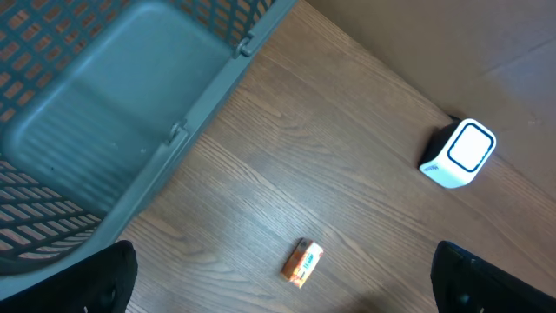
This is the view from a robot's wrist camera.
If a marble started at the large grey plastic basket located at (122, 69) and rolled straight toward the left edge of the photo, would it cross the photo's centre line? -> no
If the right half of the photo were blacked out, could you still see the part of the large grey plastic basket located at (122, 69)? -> yes
